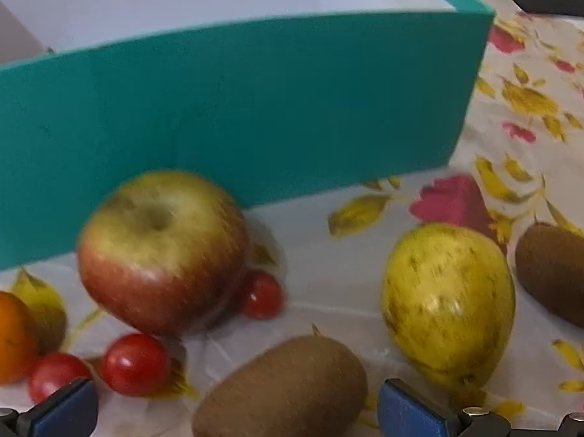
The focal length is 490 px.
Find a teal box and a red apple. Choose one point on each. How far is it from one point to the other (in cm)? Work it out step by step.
Teal box: pixel (275, 62), depth ≈ 19.0 cm
Red apple: pixel (163, 250), depth ≈ 17.1 cm
Difference in the image plane ≈ 9.0 cm
Depth difference = 19.0 - 17.1 = 1.9 cm
Distance = √(difference in the image plane² + depth difference²) = √(9.0² + 1.9²) = 9.2 cm
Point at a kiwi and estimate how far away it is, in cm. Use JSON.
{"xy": [571, 276], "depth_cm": 19.7}
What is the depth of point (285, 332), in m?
0.21
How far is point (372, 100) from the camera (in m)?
0.23
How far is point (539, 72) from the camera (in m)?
0.39
